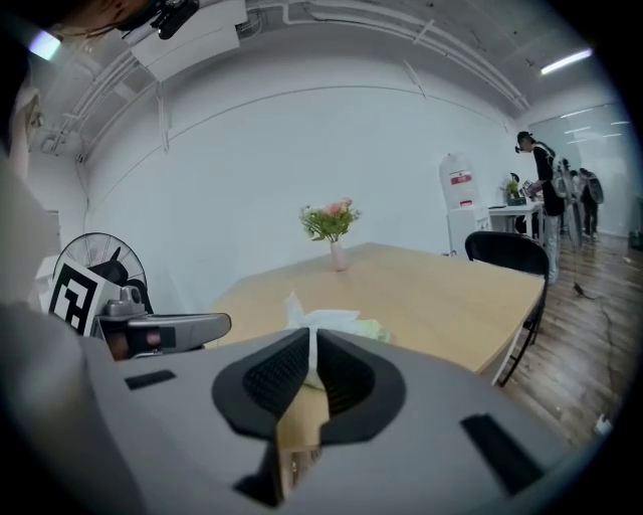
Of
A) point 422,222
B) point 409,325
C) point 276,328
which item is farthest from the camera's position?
point 422,222

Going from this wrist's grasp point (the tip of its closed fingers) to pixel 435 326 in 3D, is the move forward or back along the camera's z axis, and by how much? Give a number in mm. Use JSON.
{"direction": "forward", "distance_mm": 96}

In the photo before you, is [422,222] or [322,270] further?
[422,222]

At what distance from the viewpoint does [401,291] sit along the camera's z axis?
345mm

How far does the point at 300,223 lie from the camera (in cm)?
101.7

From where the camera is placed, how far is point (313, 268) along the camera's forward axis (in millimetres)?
794

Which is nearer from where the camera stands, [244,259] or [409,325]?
[409,325]

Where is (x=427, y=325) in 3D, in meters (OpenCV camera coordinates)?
(0.188, 0.117, 0.213)

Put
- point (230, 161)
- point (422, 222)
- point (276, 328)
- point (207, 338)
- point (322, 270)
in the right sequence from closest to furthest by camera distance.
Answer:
point (207, 338)
point (276, 328)
point (322, 270)
point (230, 161)
point (422, 222)

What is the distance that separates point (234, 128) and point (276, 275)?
114.3 centimetres

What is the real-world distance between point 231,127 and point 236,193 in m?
0.557

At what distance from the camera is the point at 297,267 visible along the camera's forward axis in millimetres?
919

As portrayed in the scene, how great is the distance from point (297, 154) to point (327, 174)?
0.252 m

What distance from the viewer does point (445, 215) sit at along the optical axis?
43.93 inches

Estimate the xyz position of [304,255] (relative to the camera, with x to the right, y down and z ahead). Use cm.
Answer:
(-8.8, -0.6, 105.0)

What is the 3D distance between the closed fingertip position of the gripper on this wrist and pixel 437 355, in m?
0.194

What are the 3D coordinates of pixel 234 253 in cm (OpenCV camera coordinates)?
(-59.1, -2.1, 100.5)

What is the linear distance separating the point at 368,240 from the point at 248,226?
33.83 inches

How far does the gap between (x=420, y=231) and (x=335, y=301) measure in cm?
112.9

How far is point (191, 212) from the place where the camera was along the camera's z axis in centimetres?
92.4

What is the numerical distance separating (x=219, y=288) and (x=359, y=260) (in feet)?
3.363

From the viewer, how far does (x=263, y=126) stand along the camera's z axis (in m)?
0.879

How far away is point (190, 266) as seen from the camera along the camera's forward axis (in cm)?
98.6

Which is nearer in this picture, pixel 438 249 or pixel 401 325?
pixel 401 325

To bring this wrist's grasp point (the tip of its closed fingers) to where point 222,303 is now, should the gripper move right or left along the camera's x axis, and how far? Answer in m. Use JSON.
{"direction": "left", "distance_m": 0.418}

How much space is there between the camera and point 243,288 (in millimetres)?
768

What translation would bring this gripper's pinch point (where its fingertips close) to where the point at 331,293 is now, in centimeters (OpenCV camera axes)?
(4.8, 5.7, 34.5)
